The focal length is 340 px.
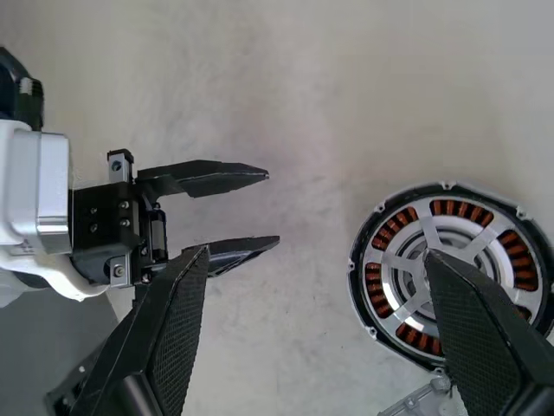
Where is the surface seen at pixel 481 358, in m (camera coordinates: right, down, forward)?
(0.045, 0.033, 0.074)

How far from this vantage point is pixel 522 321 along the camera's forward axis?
0.227 feet

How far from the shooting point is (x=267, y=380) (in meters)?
0.225

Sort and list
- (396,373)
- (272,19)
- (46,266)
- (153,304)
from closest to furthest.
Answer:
(153,304), (46,266), (396,373), (272,19)

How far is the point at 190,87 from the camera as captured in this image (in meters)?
0.280

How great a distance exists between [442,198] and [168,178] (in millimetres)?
136

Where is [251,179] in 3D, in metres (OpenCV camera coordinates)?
(-0.011, -0.014, 0.183)

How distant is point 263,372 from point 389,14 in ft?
0.830

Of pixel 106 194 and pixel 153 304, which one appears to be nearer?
pixel 153 304

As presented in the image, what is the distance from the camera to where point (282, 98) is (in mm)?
248

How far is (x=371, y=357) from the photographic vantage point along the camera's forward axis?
0.199m

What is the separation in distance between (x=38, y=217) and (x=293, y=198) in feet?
0.519

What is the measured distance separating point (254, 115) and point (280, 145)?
33 mm

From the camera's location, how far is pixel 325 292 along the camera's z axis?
218 millimetres

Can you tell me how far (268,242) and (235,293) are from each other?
0.088 m

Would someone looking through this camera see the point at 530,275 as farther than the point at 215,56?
No

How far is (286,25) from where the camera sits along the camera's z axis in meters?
0.256

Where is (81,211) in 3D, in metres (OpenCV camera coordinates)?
(-0.083, 0.003, 0.148)

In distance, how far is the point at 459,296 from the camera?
0.083m

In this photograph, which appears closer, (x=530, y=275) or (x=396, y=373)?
(x=530, y=275)

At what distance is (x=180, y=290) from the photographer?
0.258 feet

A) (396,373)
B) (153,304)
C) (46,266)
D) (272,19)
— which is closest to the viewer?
(153,304)
